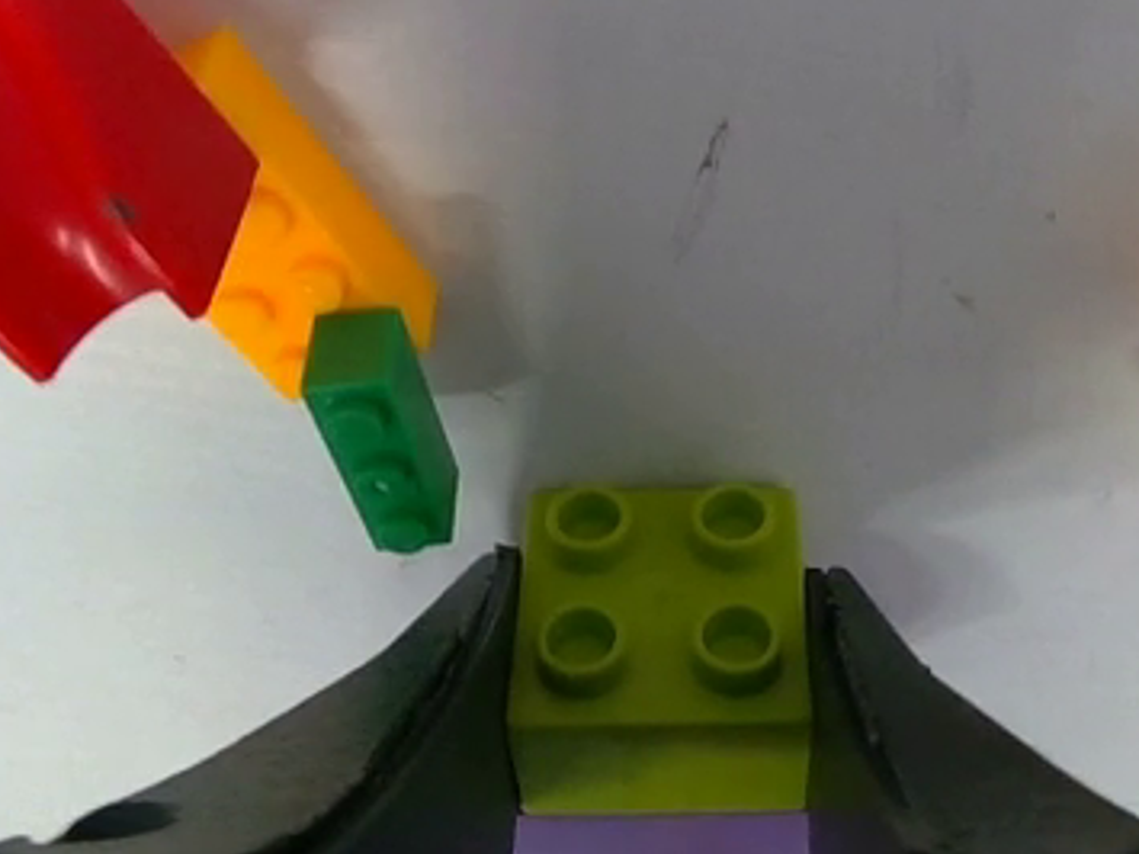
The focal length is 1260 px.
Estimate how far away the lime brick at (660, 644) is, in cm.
14.0
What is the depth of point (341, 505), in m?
0.147
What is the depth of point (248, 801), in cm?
7.7
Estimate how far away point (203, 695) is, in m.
0.176
